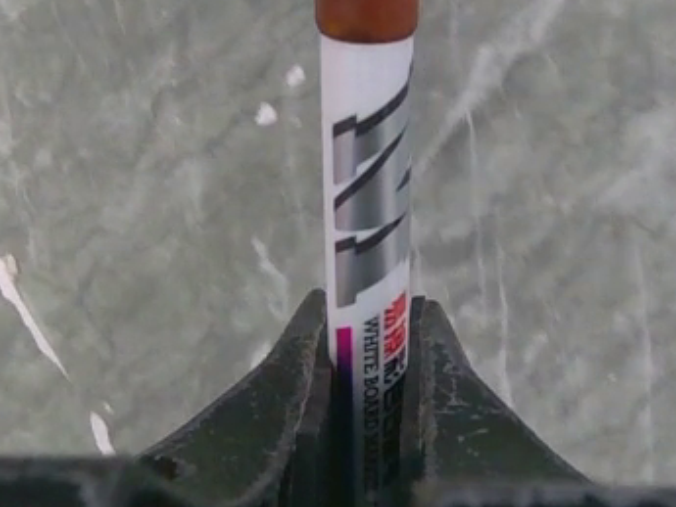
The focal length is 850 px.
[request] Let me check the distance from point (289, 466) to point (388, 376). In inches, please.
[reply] The distance is about 1.2 inches.
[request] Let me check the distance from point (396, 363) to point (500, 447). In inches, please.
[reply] The distance is about 1.0 inches.
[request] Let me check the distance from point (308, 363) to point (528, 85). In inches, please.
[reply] The distance is about 4.1 inches.
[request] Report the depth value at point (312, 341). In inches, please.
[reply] I'd say 4.6 inches.
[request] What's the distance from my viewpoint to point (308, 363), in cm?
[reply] About 10.8 centimeters from the camera.
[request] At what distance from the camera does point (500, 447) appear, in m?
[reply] 0.082 meters.
